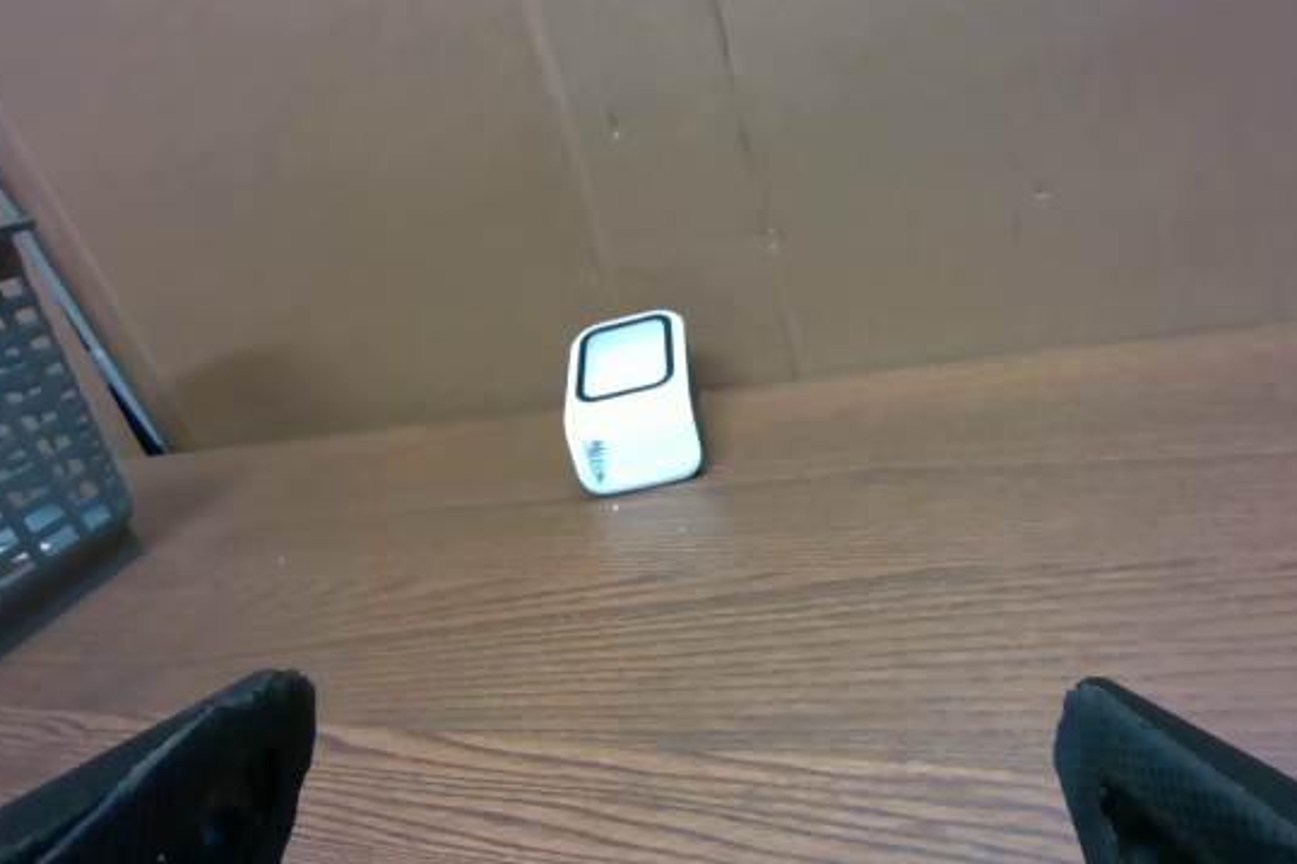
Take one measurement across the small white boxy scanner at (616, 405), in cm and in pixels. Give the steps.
Real size ≈ 9.0 cm
Endpoints: (567, 414), (695, 391)
Apparent size = sqrt((695 - 567)^2 + (414 - 391)^2) = 130 px
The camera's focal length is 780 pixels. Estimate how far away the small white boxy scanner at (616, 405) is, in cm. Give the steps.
Distance from the camera = focal length * real size / apparent size = 780 * 9.0 / 130 = 54.0 cm
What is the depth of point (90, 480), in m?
0.627
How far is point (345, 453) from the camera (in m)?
0.780
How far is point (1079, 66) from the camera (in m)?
0.494
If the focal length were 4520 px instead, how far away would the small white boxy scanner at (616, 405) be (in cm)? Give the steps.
Distance from the camera = focal length * real size / apparent size = 4520 * 9.0 / 130 = 312.9 cm
